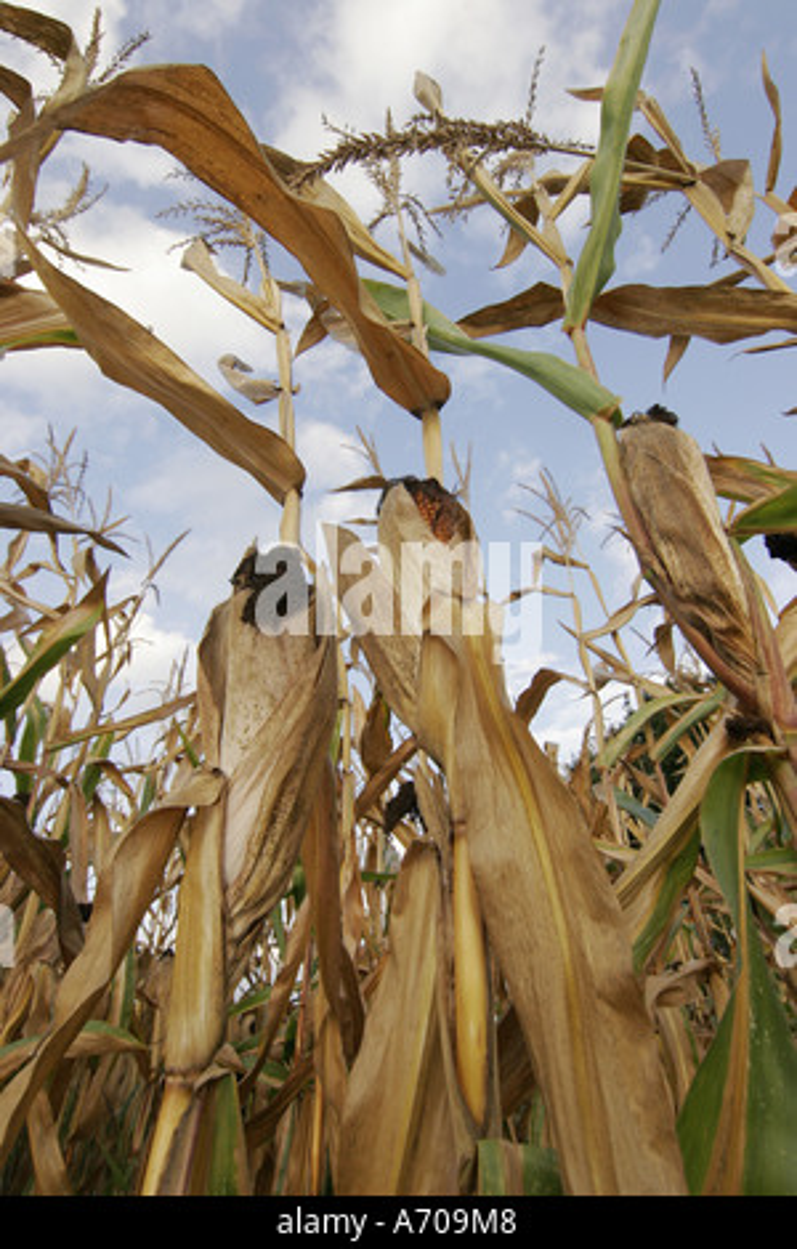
Prompt: In this picture, how far from the camera is the green corn leaf at pixel [508, 357]? Answer in a sentence.
Response: From the viewpoint of this photo, the green corn leaf at pixel [508, 357] is 69.5 cm away.

